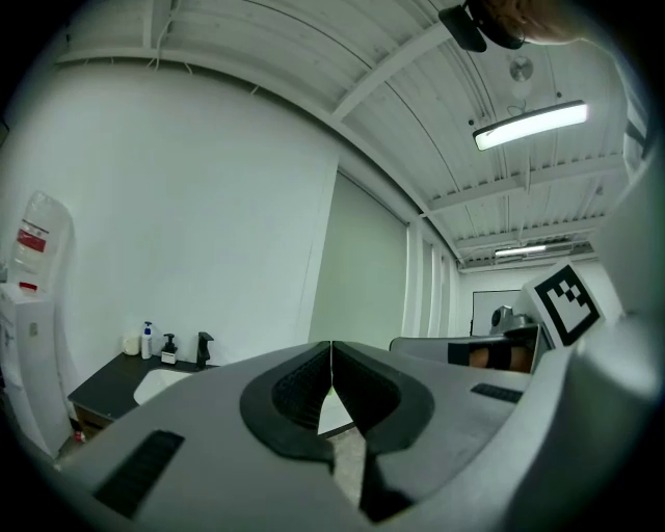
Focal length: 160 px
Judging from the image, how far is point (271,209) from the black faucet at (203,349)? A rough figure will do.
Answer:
A straight line from point (271,209) to the black faucet at (203,349) would be 3 feet long.
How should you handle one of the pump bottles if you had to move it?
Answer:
Grip its body upright, avoiding the pump.
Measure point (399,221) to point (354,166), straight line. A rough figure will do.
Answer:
In the real scene, point (399,221) and point (354,166) are separated by 3 feet, point to point.
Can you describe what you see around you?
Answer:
I'm in a white-walled room with a white beamed ceiling and bright strip lights. On the left, a dark counter with a sink stands beside a white water dispenser topped with a clear bottle. My dark gripper jaws are in front, and a black-and-white square marker is off to the right.
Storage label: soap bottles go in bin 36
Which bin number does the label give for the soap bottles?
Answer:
The label says the soap bottles go in bin 36.
